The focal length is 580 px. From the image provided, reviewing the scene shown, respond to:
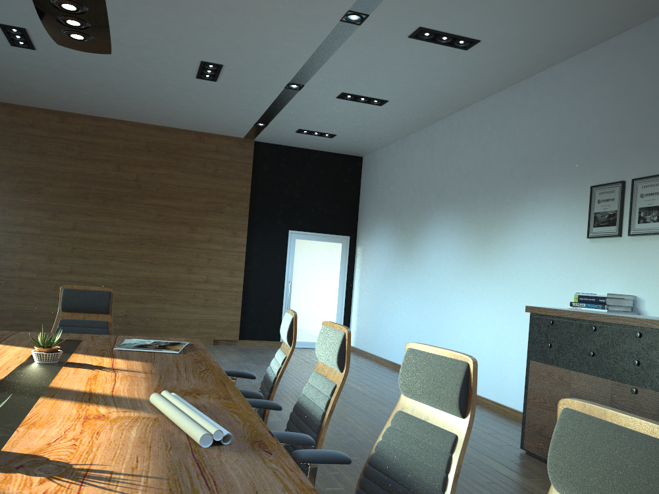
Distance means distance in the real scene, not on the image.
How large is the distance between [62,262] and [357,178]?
543 centimetres

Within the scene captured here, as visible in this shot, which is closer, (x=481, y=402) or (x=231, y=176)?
(x=481, y=402)

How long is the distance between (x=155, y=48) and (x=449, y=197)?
4119 mm

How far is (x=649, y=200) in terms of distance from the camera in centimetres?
478

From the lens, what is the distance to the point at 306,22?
5.56 meters

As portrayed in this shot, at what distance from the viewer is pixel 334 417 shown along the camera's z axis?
5546mm

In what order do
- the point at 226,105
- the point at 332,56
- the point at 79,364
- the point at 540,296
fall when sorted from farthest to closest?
the point at 226,105
the point at 332,56
the point at 540,296
the point at 79,364

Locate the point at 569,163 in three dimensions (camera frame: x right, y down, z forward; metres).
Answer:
(2.35, -0.82, 5.77)

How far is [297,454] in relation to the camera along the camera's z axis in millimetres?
2139

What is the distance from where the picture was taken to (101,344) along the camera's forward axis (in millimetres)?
3715

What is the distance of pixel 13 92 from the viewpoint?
872cm

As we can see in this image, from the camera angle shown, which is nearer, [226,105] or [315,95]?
[315,95]

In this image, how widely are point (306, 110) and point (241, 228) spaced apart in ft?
9.27

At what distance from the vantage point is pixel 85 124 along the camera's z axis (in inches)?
382

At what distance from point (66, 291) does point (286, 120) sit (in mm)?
5279

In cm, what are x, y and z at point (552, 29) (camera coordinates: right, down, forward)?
(199, -195, 532)

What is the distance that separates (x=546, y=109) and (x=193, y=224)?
245 inches

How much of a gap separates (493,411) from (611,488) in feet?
18.6

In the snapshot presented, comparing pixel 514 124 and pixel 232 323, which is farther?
pixel 232 323

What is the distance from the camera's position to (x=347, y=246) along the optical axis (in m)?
11.2

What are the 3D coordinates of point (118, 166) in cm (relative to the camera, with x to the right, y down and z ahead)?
(-354, -135, 983)

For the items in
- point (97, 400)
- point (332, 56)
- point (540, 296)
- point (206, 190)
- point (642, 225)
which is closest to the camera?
point (97, 400)

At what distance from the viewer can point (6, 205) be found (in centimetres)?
929
